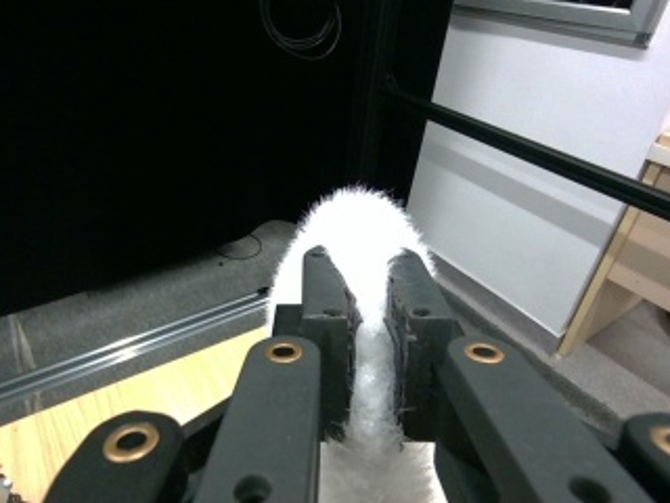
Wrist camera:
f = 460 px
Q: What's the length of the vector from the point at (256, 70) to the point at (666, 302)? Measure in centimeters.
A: About 130.6cm, straight-line.
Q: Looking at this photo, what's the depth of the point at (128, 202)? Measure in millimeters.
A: I'd say 1372mm.
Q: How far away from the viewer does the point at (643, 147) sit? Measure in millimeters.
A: That's 1094mm.
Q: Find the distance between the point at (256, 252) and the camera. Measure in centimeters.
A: Depth: 186.2cm.
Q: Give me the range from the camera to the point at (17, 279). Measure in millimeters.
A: Roughly 1288mm from the viewpoint.
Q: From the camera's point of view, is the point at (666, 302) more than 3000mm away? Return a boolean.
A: False
